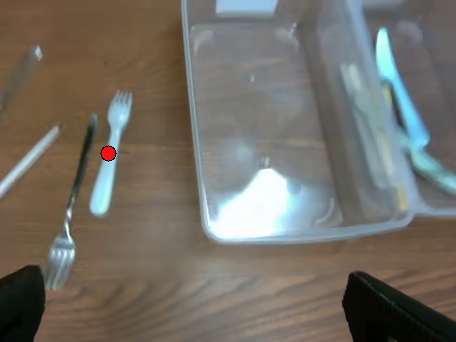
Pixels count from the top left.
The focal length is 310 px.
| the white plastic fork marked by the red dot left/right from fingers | left: 10.2cm |
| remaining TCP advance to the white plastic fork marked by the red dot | 26.6cm |
